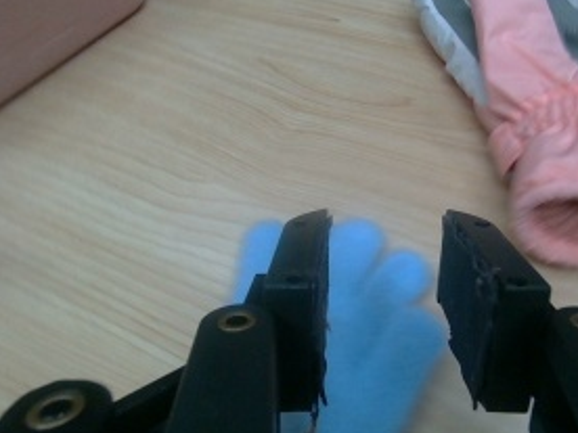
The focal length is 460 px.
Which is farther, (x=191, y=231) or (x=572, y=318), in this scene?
(x=191, y=231)

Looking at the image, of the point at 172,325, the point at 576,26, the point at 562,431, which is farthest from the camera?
the point at 576,26

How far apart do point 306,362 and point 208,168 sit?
6.52 inches

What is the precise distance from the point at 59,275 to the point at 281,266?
15.4cm

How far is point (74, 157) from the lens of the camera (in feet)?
0.810

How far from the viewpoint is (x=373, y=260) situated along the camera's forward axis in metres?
0.175

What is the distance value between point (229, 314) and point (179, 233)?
0.456ft

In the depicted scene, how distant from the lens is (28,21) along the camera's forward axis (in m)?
0.273

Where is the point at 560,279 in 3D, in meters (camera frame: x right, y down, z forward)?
(0.106, 0.024, 0.166)

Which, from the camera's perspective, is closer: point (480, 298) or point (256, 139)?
point (480, 298)

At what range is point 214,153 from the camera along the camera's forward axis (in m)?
0.235

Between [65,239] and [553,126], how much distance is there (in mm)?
210

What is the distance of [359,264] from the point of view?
17.4 cm

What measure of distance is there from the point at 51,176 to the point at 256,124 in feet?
0.343

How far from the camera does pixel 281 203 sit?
21.0 centimetres

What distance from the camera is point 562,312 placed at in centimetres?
6.7

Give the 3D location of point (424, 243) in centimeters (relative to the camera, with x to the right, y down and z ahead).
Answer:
(5.7, 1.1, 18.6)

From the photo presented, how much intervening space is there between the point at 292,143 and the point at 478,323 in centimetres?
17.2

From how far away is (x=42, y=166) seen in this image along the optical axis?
0.246m

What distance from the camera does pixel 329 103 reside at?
24.9 cm

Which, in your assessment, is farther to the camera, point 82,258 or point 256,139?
point 256,139

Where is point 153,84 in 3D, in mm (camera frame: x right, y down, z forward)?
(-78, -77, 279)

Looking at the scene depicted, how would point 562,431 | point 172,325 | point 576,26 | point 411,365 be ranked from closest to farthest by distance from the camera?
point 562,431 → point 411,365 → point 172,325 → point 576,26
